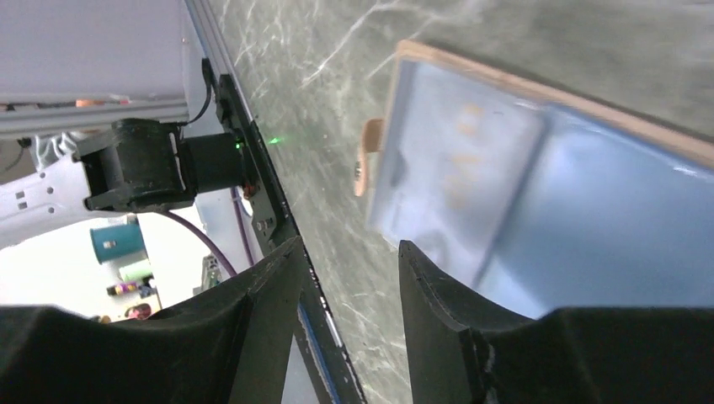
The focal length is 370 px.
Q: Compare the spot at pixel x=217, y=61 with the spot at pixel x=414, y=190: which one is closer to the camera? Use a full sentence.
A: Of the spot at pixel x=217, y=61 and the spot at pixel x=414, y=190, the shallower in depth is the spot at pixel x=414, y=190.
